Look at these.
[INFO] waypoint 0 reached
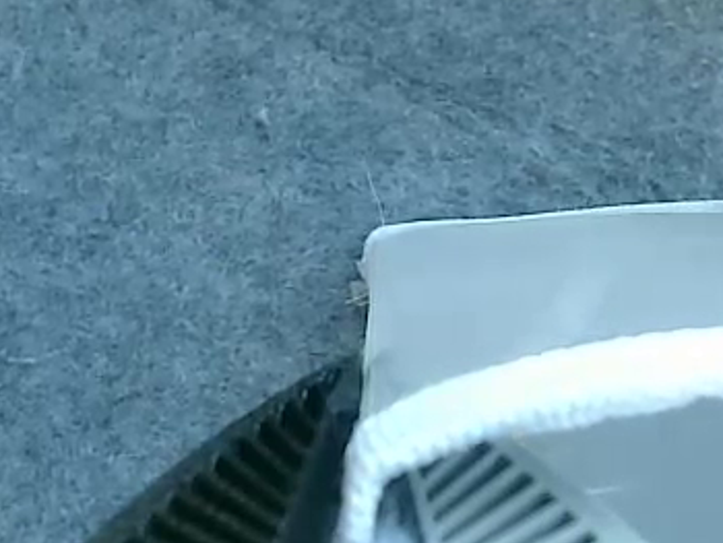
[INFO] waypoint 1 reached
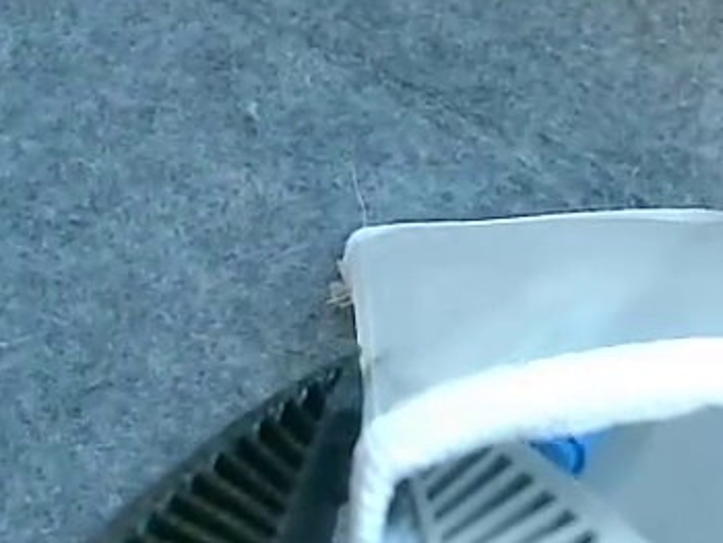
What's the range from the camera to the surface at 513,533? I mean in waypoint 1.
About 3.9 in.
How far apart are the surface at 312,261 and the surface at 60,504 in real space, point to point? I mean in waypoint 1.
About 3.5 in.
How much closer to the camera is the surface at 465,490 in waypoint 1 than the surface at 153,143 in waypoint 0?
5.8 in.
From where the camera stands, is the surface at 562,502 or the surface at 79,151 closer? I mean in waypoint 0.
The surface at 562,502.
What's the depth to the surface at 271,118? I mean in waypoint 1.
About 9.9 in.
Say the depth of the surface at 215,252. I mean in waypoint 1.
About 9.8 in.
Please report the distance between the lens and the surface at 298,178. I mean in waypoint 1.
About 9.9 in.
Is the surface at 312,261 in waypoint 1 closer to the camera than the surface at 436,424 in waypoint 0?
No.
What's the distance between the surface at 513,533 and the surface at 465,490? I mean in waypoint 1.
About 0.4 in.
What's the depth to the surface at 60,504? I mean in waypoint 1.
About 9.4 in.
